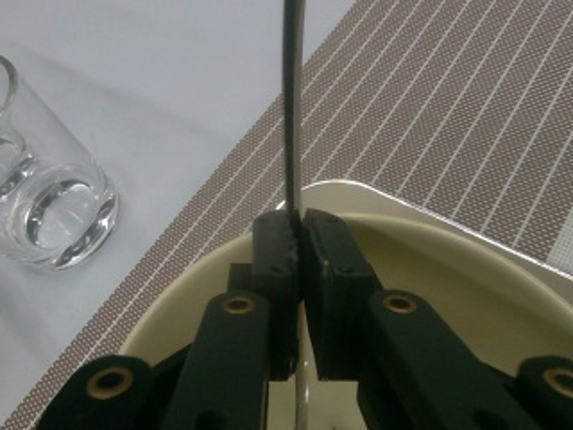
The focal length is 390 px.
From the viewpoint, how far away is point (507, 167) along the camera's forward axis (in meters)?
0.182

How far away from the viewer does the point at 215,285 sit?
9.0cm

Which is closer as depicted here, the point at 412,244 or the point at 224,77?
the point at 412,244

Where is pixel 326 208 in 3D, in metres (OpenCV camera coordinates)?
(0.018, -0.003, 0.181)

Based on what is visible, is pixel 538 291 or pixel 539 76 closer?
pixel 538 291

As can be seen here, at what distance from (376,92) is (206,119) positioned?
98 millimetres

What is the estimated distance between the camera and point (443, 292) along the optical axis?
113 millimetres

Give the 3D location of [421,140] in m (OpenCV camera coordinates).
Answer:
(0.066, -0.037, 0.196)

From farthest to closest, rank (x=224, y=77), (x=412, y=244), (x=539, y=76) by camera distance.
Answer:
(x=224, y=77)
(x=539, y=76)
(x=412, y=244)

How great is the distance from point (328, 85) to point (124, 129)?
0.422 ft

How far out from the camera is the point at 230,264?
9.0 centimetres

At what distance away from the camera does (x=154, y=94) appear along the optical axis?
0.820ft

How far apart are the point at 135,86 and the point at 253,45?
0.084 m

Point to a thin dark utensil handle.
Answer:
(290, 99)

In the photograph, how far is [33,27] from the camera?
32.0cm

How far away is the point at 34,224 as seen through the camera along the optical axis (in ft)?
0.581

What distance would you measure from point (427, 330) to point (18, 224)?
179 millimetres

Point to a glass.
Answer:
[15, 162]

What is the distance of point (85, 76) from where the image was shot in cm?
27.4
